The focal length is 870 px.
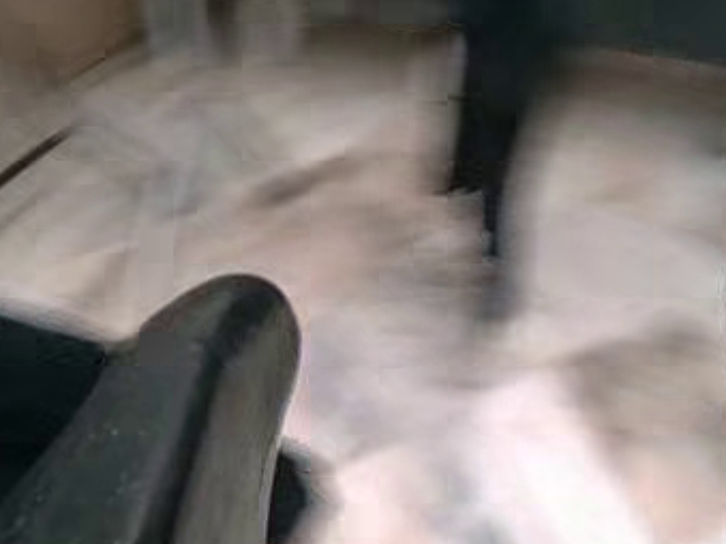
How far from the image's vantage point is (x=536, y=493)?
98.4cm

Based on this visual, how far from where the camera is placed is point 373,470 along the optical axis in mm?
1010

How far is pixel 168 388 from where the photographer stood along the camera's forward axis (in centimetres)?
7.1

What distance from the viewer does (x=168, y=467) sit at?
65 mm

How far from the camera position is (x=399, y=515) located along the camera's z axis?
0.962 metres

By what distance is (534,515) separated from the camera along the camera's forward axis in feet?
3.152

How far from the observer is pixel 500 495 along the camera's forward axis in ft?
3.220
